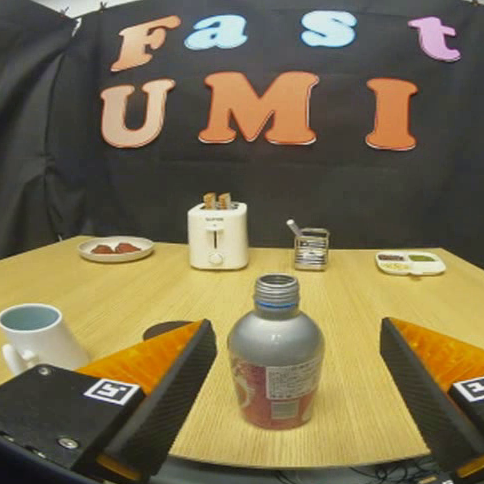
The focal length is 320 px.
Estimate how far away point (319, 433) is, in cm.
21.8
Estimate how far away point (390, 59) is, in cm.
90.5
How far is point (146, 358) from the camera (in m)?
0.10
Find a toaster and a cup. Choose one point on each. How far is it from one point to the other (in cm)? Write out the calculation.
Toaster: at (218, 235), depth: about 70.9 cm
Cup: at (37, 336), depth: about 20.2 cm
Offset across the image: about 9.8 cm
Depth offset = 70.9 - 20.2 = 50.7 cm
Straight-line distance = sqrt(offset across the image^2 + depth offset^2) = sqrt(9.8^2 + 50.7^2) = 51.6 cm
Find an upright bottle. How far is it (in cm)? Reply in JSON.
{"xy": [275, 353], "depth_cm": 19.9}
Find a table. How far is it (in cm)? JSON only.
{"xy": [359, 309], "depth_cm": 52.1}
